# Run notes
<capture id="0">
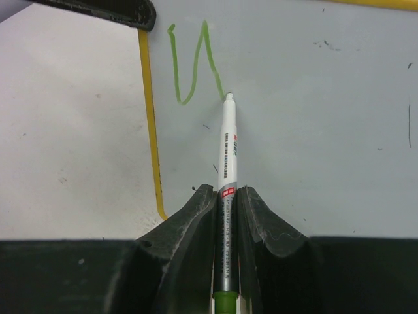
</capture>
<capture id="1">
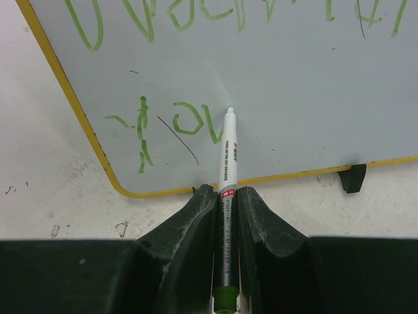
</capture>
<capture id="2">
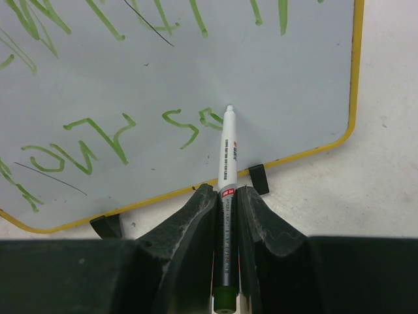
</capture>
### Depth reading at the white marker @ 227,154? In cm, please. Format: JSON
{"value_cm": 15.7}

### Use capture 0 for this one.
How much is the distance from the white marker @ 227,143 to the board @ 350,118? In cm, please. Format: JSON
{"value_cm": 8.8}

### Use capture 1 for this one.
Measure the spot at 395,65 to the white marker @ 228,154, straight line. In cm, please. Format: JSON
{"value_cm": 13.5}

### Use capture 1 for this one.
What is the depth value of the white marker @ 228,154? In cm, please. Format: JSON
{"value_cm": 15.7}

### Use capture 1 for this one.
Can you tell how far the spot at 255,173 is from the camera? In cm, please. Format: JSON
{"value_cm": 24.9}

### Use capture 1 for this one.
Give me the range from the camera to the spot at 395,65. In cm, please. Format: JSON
{"value_cm": 18.4}

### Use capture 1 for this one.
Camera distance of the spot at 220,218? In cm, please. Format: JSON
{"value_cm": 12.2}

